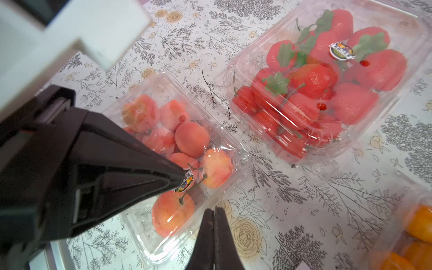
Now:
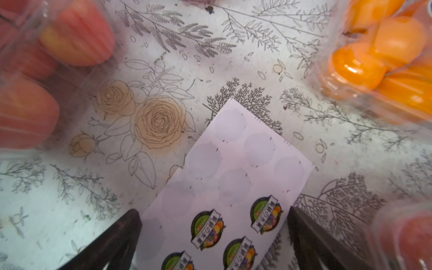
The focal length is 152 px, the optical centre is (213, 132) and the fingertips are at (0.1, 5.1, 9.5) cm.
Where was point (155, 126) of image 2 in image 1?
[241, 239]
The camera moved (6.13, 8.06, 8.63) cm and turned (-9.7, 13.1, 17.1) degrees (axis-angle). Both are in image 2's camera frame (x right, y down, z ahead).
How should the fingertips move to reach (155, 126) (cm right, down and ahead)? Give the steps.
Match in image 1: (241, 239)
Lens distortion: small
Corrected for the turn = (241, 239) rotated by (9.7, -13.1, -17.1) degrees = (228, 196)
Shift in x = 228 − 155 = 73 px
Pixels from centre = 228 − 213 = 15 px
Depth = (focal length × move right − pixels from centre × move ahead) ÷ shift = (152 × 6.13 − 15 × 8.63) ÷ 73 = (931.76 − 129.45) ÷ 73 = 802.31 ÷ 73 = 11.0 cm
Right of the camera = (x − centre x) × depth ÷ focal length = (155 − 213) × 11.0 ÷ 152 = -4.2 cm
Down from the camera = (y − centre y) × depth ÷ focal length = (126 − 132) × 11.0 ÷ 152 = -0.4 cm
From the fingertips = (right, down, depth) − fingertips = (-4.2, -0.4, 11.0) − (0.1, 5.1, 9.5) = (-4.3, -5.5, 1.5) cm
Between the fingers? no
